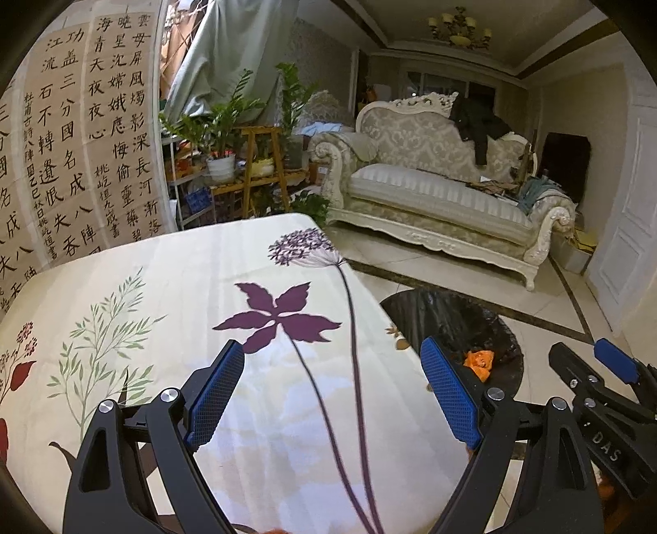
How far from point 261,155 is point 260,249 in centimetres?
105.4

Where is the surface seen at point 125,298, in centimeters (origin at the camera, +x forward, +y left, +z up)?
(27.6, 30.2, -3.2)

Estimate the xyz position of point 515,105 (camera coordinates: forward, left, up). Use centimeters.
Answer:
(314.4, -369.6, 343.1)

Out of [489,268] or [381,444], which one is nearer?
[381,444]

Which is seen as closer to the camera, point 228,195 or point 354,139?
point 228,195

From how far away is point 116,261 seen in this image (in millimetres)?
346

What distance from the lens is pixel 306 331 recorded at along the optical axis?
0.262 meters

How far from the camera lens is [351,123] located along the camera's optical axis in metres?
3.627

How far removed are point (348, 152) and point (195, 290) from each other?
4.874 ft

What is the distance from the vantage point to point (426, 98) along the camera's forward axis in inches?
67.97

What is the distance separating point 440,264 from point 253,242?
4.692ft

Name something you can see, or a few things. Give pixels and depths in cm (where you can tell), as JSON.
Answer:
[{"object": "calligraphy screen", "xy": [74, 144]}, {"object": "bin", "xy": [493, 325], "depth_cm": 39.6}, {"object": "flowered tablecloth", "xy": [205, 288], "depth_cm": 30.8}]

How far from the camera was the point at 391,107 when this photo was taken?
1849 mm

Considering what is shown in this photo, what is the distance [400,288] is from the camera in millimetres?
1349

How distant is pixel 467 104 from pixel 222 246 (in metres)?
2.211

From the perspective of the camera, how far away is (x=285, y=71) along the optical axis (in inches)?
35.25

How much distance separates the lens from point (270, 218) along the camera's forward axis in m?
0.488

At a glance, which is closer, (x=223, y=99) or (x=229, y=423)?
(x=229, y=423)
